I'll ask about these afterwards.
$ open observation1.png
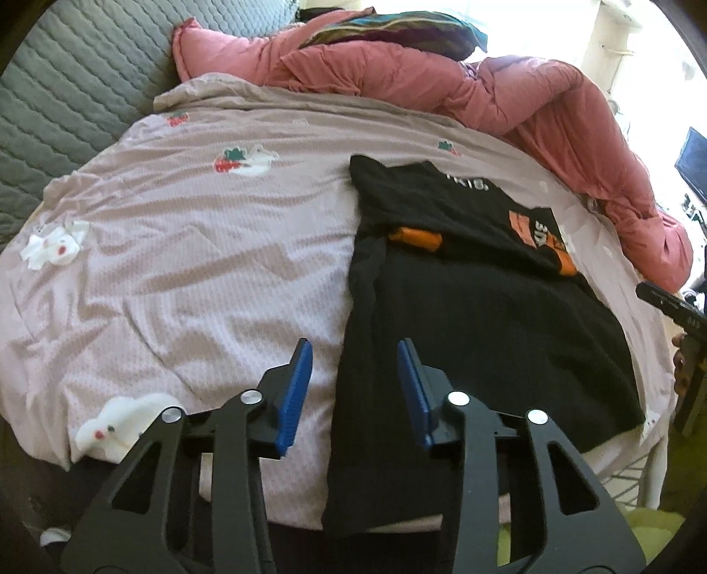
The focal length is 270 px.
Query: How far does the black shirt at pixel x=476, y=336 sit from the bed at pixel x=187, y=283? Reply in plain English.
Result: Taking depth into account, the bed at pixel x=187, y=283 and the black shirt at pixel x=476, y=336 are 244 mm apart.
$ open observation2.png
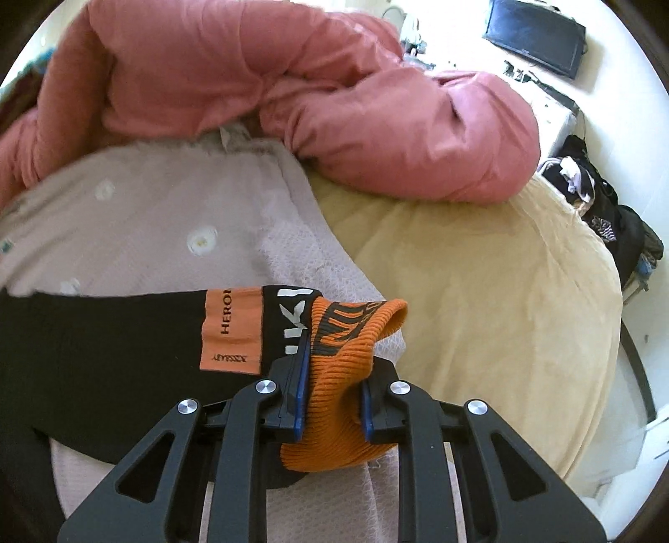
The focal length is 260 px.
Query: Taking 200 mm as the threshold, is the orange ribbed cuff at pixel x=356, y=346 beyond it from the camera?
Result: Nope.
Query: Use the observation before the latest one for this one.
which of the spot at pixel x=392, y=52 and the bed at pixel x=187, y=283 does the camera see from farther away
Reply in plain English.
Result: Seen from the camera, of the spot at pixel x=392, y=52 and the bed at pixel x=187, y=283 the further one is the spot at pixel x=392, y=52.
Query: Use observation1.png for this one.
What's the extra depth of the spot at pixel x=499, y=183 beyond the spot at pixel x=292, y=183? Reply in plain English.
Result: The depth of the spot at pixel x=499, y=183 minus the depth of the spot at pixel x=292, y=183 comes out to 137 mm.
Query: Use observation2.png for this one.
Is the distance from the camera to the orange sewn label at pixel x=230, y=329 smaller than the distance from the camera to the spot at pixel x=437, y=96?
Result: Yep.
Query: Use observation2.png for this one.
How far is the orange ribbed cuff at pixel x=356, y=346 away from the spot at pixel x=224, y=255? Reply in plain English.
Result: A string stretched from the orange ribbed cuff at pixel x=356, y=346 to the spot at pixel x=224, y=255 would measure 177 mm.
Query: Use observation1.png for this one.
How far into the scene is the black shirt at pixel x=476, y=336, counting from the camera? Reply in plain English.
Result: Relative to the camera, the black shirt at pixel x=476, y=336 sits at a depth of 208 mm.
